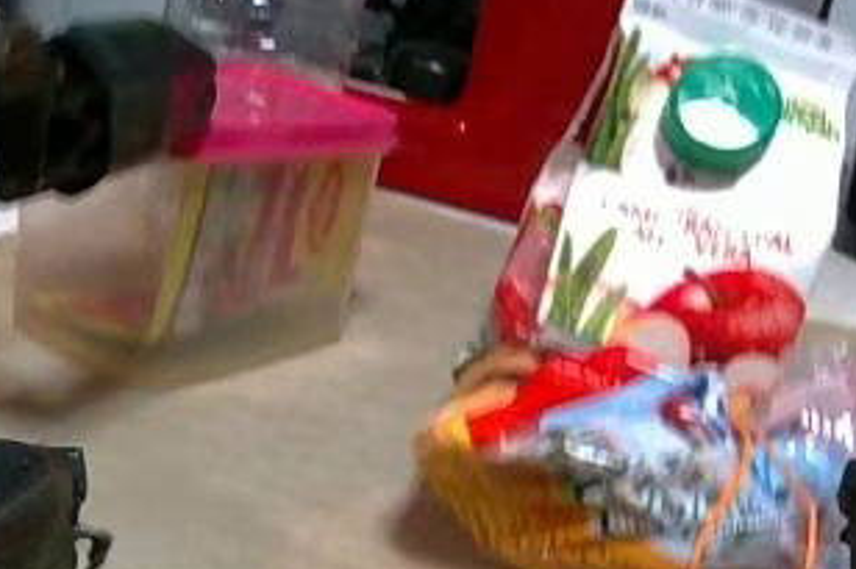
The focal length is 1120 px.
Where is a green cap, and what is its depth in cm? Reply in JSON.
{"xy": [737, 81], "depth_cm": 27.8}
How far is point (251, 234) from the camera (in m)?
0.266
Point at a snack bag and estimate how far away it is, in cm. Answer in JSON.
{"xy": [676, 231], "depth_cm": 28.5}
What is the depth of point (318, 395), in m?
0.286
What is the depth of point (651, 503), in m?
0.191
